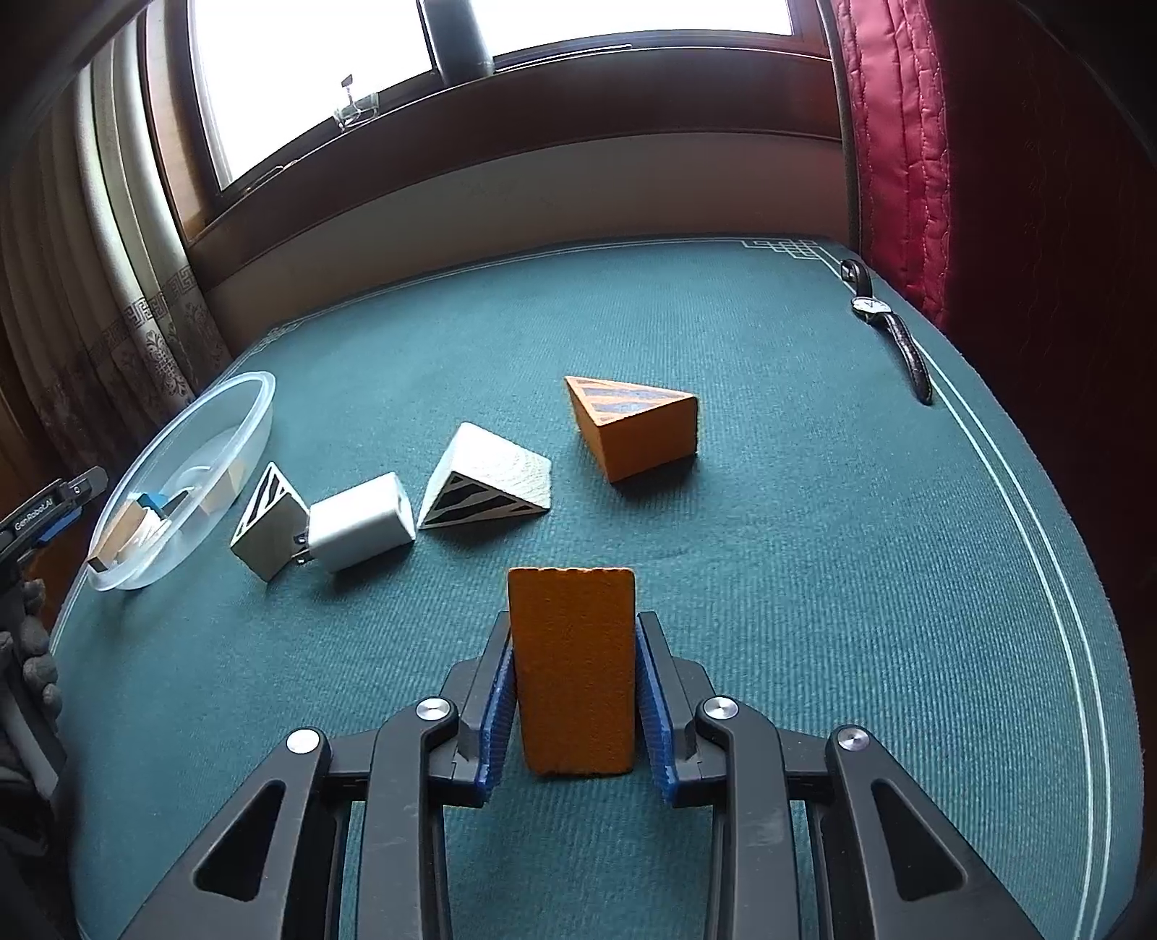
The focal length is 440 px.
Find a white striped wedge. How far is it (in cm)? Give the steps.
Location: (488, 480)
Opposite edges: (484, 429), (484, 521)
Size in pixels = 521 − 429 = 92 px
Real size ≈ 3.7 cm
Distance = focal length × real size / size in pixels = 440 × 3.7 / 92 = 17.7 cm
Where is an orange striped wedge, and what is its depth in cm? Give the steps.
Location: (637, 427)
Opposite edges: (629, 478), (632, 383)
Size in pixels = √((632 − 629)² + (478 − 383)²) = 95 px
Real size ≈ 3.7 cm
Distance = focal length × real size / size in pixels = 440 × 3.7 / 95 = 17.1 cm
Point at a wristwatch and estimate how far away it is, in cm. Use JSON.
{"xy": [893, 330], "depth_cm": 20.0}
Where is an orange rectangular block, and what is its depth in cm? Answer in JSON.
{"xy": [570, 664], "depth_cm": 10.1}
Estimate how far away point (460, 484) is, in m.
0.16
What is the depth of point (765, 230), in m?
0.40
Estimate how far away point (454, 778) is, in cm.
6.3
